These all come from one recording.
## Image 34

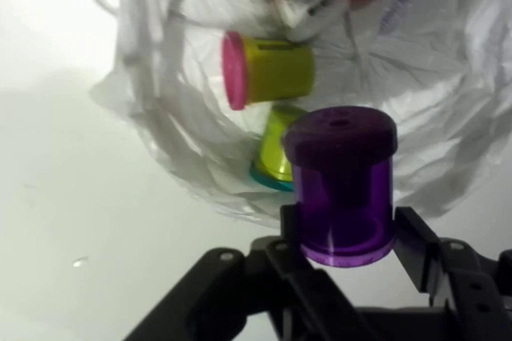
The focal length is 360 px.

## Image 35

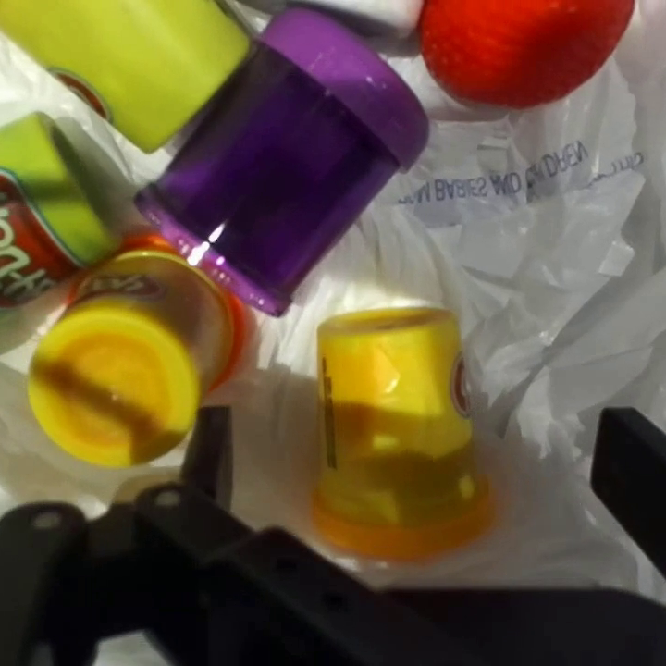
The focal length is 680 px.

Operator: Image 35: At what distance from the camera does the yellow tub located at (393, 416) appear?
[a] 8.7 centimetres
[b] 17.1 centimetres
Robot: [b] 17.1 centimetres
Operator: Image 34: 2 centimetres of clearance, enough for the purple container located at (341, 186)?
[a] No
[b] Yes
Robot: [a] No
